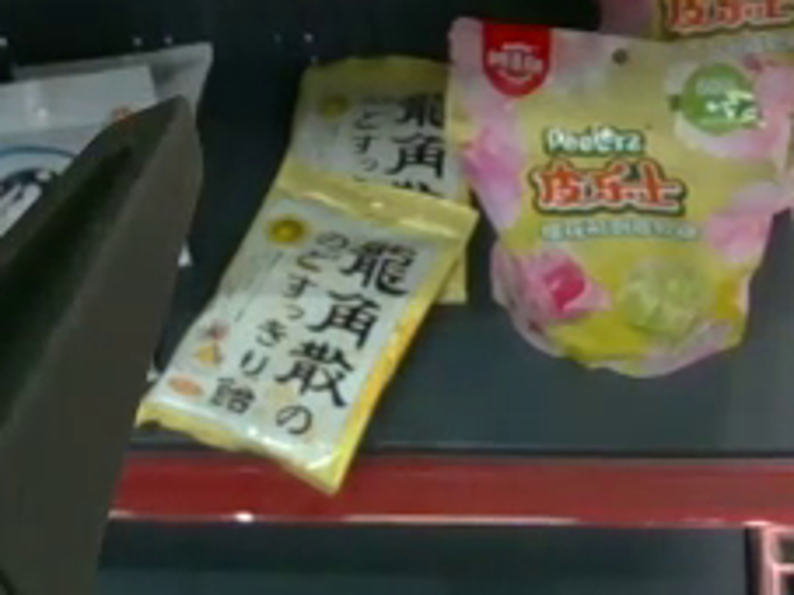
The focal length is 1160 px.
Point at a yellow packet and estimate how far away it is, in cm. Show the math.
Pixel: (288, 355)
Opposite edges: (237, 450), (375, 187)
Apparent span = √((375 − 237)² + (450 − 187)²) = 297 px
True span ≈ 18.2 cm
Distance = focal length × true span / apparent span = 1160 × 18.2 / 297 = 71.1 cm
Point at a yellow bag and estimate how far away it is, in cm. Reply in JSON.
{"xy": [785, 1], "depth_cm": 65.0}
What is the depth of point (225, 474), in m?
0.633
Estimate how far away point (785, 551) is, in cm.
102.7
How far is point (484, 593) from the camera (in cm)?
97.7
